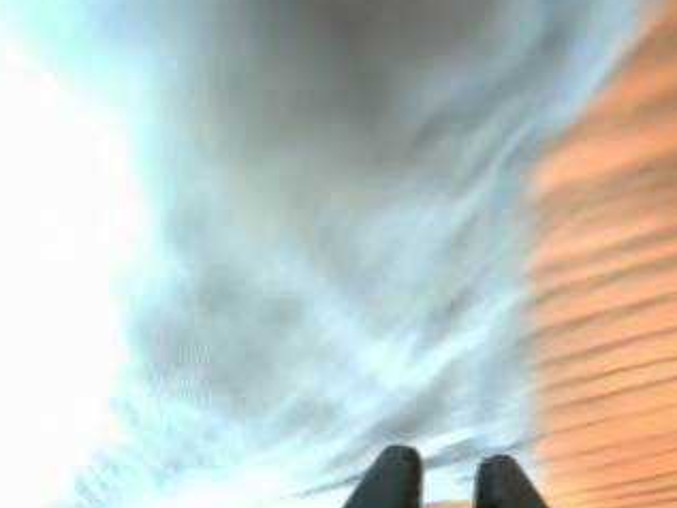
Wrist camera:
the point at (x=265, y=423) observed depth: 16.1 cm
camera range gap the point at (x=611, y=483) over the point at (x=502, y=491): 8.6 cm
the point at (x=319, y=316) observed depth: 14.4 cm
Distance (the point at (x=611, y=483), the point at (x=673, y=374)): 3.5 cm
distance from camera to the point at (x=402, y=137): 12.4 cm
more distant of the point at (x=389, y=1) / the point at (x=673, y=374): the point at (x=673, y=374)
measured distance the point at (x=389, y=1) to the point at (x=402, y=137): 2.4 cm
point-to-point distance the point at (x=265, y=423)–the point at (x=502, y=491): 9.1 cm
